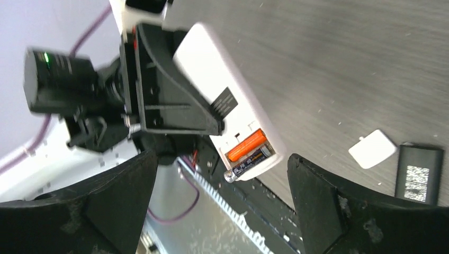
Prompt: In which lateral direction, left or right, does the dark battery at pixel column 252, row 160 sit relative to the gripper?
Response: Right.

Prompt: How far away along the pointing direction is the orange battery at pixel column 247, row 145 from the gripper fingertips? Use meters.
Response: About 0.019 meters.

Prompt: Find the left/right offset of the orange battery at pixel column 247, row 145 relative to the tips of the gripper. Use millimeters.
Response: Right by 19 millimeters.

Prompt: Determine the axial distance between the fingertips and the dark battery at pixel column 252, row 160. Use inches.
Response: About 0.4 inches.

